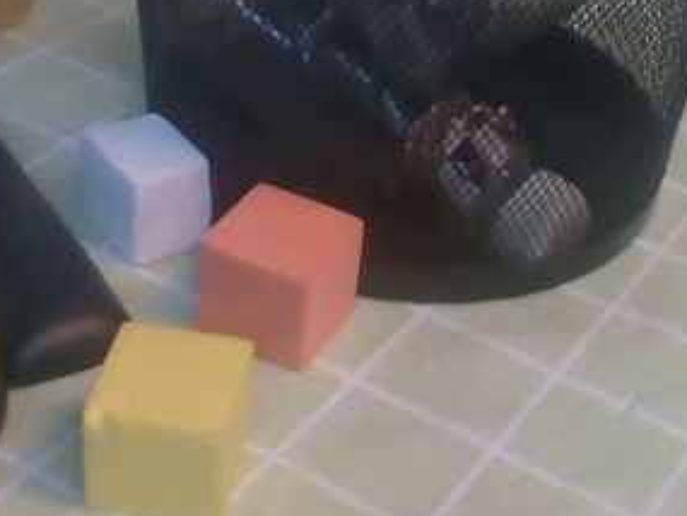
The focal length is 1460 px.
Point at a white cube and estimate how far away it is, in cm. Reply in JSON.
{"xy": [143, 169], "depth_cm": 45.4}
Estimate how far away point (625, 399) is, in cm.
45.6
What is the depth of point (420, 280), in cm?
47.1
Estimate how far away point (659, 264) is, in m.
0.515
